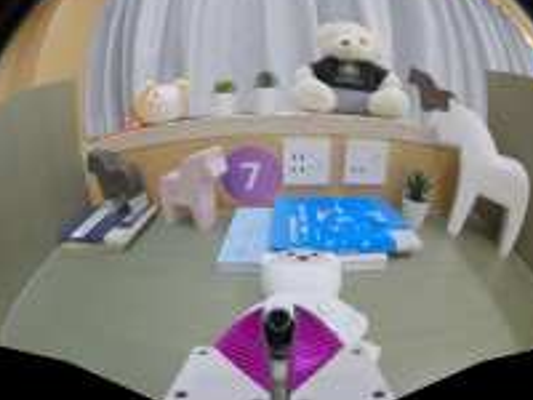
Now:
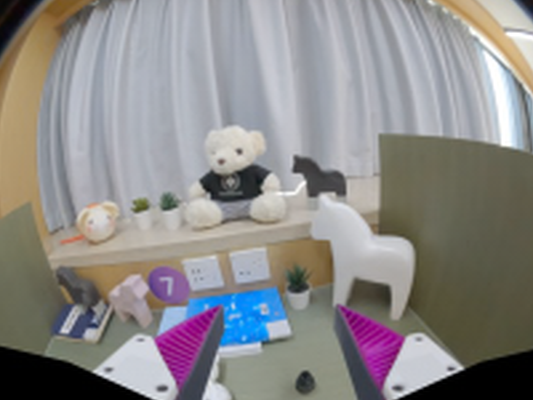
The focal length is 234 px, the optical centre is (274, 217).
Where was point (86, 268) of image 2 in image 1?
[134, 150]
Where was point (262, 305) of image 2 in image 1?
[376, 212]
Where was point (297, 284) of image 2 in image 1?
[414, 194]
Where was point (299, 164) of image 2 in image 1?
[415, 75]
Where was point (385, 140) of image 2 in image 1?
[492, 75]
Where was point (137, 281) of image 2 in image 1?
[215, 153]
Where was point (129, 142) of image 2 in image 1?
[205, 46]
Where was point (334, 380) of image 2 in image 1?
[473, 307]
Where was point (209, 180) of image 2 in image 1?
[322, 65]
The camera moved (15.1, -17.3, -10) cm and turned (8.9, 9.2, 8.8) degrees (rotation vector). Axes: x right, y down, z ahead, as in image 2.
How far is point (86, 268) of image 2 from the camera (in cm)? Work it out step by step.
Match in image 1: (134, 150)
Lens distortion: too large to triangulate
Depth by eye ≈ 48.8 cm
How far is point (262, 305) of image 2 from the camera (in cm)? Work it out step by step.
Match in image 1: (376, 212)
Lens distortion: too large to triangulate
Depth by eye ≈ 52.1 cm
